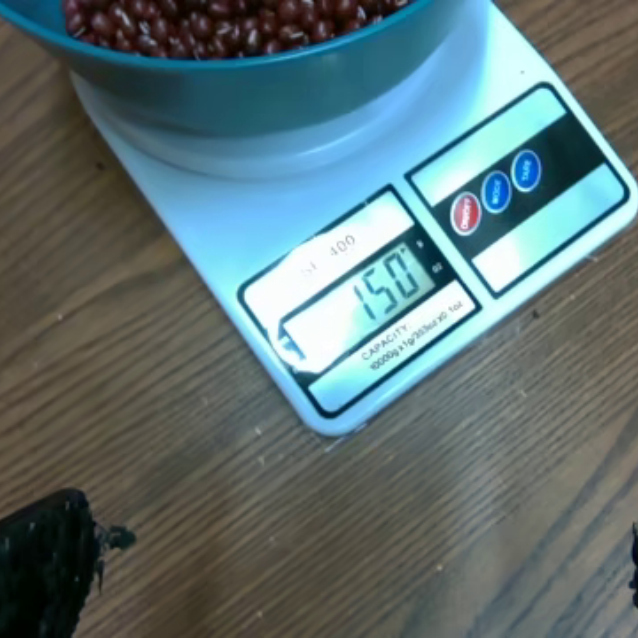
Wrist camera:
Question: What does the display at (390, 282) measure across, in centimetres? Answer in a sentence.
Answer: The real width of the display at (390, 282) is roughly 2.1 centimetres.

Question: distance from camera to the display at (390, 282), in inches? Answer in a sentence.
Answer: The z-distance from the camera to the display at (390, 282) is 8.0 inches.

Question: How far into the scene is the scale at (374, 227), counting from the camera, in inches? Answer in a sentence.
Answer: The scale at (374, 227) appears at a camera distance of 8.1 inches.

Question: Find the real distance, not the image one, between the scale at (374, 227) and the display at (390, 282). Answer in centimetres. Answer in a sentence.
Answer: As the crow flies, the scale at (374, 227) to the display at (390, 282) is 2.1 centimetres.

